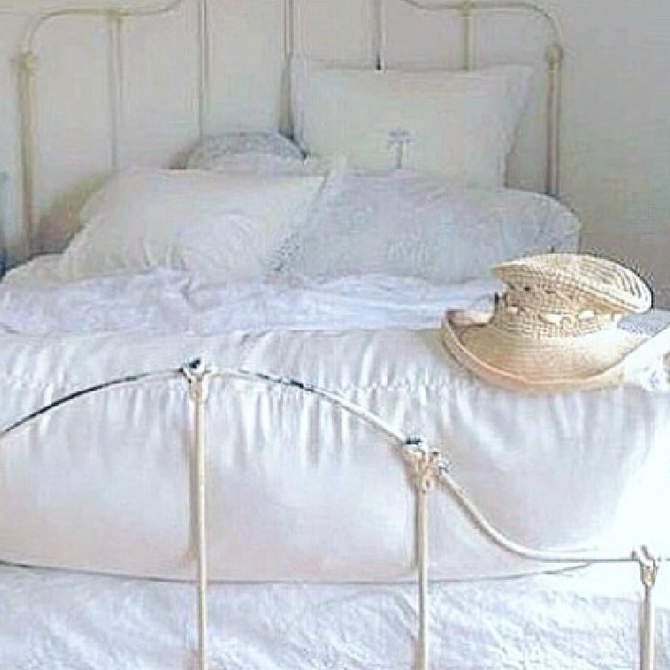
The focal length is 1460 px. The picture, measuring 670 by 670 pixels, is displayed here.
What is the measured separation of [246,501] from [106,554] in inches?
5.5

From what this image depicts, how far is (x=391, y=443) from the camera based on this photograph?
3.99 feet

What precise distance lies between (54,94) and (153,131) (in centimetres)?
26

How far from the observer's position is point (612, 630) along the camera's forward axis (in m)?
1.24

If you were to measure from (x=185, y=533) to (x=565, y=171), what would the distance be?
2.55 meters

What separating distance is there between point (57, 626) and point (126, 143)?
2.52 metres

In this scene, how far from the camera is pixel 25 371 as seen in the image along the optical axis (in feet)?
4.19

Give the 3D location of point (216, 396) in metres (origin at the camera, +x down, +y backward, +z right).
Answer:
(0.05, -1.23, -0.10)

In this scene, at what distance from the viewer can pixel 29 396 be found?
1.26 meters

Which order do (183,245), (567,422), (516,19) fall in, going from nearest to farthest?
(567,422)
(183,245)
(516,19)

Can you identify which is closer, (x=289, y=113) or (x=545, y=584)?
(x=545, y=584)

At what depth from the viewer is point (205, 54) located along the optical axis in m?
3.58

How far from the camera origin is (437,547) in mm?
1243

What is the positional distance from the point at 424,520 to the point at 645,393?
0.69 ft

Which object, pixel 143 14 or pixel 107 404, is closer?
pixel 107 404

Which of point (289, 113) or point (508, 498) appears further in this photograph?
point (289, 113)

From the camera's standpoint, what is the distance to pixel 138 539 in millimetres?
1241

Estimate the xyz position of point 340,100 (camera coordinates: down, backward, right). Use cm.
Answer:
(-55, -344, 1)

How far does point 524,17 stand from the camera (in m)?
3.54

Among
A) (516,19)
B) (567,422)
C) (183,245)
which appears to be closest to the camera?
(567,422)

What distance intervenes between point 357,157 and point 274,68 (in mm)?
366

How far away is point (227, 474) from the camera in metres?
1.21

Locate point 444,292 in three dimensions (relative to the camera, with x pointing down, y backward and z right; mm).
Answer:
(-80, -2766, 207)
